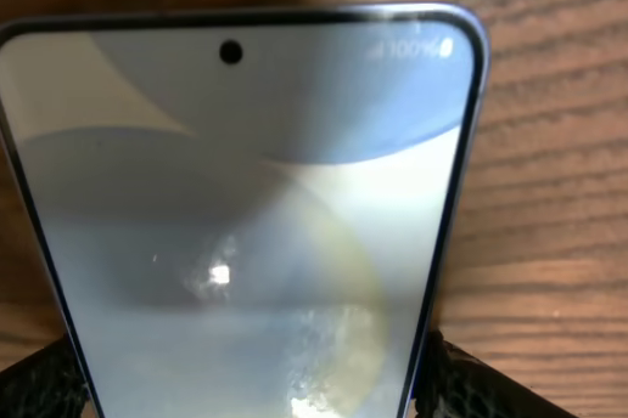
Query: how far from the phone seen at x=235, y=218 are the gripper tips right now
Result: 4.0cm
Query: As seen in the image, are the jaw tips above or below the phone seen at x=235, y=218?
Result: below
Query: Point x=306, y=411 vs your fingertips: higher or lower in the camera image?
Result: lower
